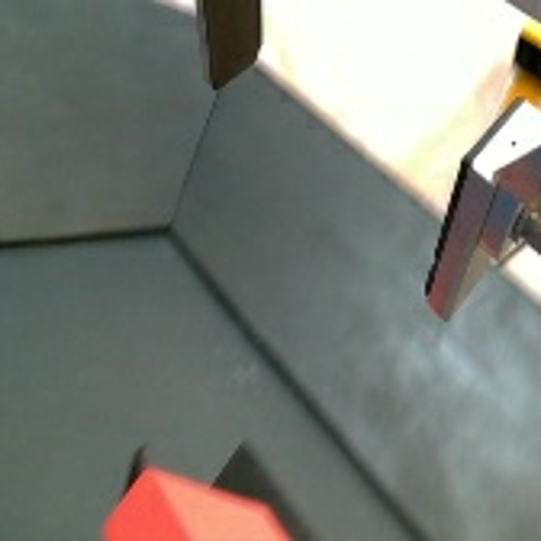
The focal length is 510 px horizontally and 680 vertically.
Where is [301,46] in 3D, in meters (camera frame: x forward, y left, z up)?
(0.731, -0.045, 0.245)

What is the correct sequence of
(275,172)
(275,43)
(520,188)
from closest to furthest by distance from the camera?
(520,188) < (275,172) < (275,43)

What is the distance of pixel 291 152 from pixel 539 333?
30.0 cm

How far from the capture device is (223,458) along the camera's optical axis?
393 millimetres

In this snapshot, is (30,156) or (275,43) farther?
(275,43)

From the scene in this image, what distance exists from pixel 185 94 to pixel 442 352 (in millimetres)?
372

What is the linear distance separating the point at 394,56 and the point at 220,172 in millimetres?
259

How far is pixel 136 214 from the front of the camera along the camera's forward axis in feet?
1.809

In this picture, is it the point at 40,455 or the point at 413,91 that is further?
the point at 413,91

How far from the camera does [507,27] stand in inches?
21.93

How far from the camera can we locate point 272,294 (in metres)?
0.522

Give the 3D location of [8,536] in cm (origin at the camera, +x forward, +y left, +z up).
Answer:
(28.8, 14.6, -11.1)

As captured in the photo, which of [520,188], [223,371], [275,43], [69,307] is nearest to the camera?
[520,188]

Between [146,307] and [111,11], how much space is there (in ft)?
0.816

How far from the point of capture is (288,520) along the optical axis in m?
0.330

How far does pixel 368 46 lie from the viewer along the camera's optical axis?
673 millimetres

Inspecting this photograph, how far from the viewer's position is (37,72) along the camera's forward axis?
1.568ft

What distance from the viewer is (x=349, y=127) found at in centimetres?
69.2

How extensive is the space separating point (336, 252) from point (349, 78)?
252mm

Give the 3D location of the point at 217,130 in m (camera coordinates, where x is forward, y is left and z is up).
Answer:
(0.625, 0.065, 0.130)

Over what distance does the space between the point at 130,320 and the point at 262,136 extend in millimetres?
243

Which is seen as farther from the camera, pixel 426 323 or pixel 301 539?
pixel 426 323

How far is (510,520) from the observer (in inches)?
15.71
